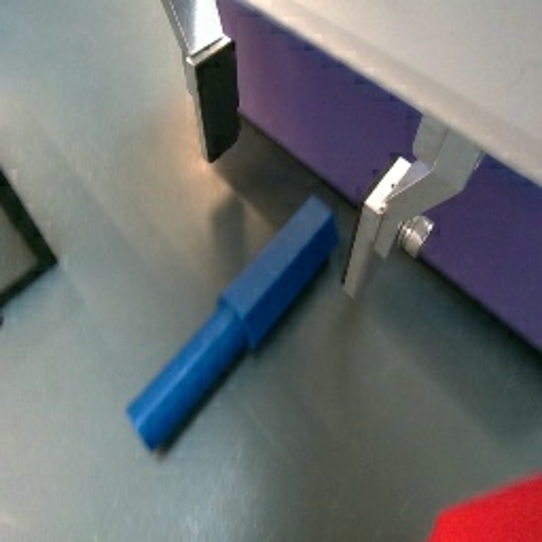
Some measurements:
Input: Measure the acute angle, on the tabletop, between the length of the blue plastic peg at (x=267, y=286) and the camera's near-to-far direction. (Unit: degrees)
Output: 43 degrees.
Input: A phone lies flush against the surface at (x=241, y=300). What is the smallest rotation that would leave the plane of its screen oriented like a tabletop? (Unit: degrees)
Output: 1 degree.
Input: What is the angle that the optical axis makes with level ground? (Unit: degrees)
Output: 54 degrees.
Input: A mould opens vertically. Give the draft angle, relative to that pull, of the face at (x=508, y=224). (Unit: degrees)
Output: 0 degrees.
